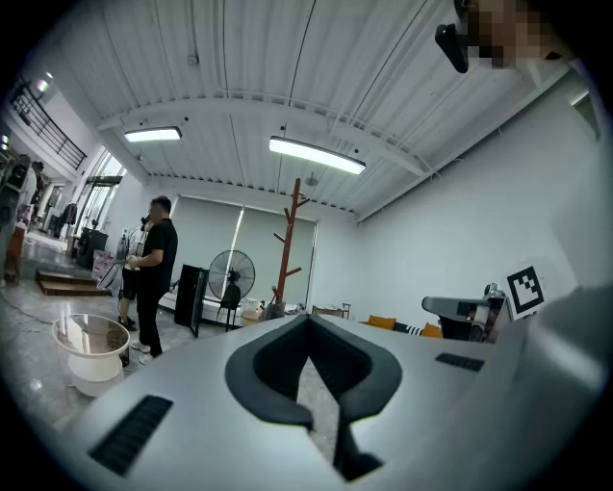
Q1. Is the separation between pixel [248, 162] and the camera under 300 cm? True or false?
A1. true

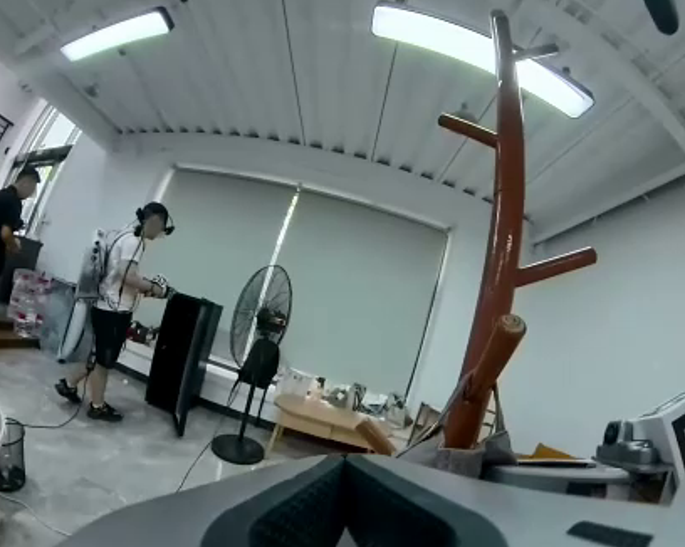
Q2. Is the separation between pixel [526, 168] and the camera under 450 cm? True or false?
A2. true

